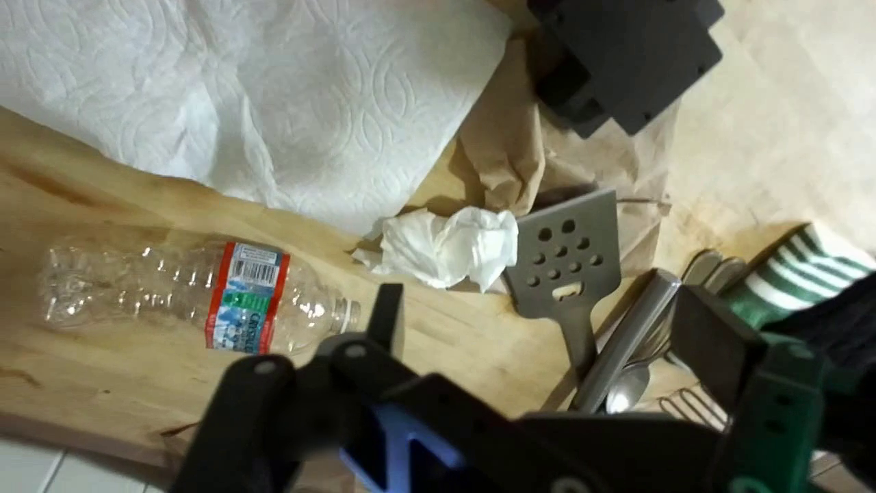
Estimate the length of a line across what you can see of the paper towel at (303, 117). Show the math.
Physical size: about 24.2 cm
Edge pixels: (27, 117), (465, 117)
Size in pixels = 465 - 27 = 438 px
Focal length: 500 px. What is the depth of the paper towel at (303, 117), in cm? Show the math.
Distance from the camera = focal length * physical size / size in pixels = 500 * 24.2 / 438 = 27.6 cm
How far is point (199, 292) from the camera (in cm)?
31.5
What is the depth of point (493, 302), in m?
0.41
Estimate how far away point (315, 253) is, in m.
0.36
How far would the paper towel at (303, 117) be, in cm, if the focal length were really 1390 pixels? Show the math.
Distance from the camera = focal length * physical size / size in pixels = 1390 * 24.2 / 438 = 76.8 cm
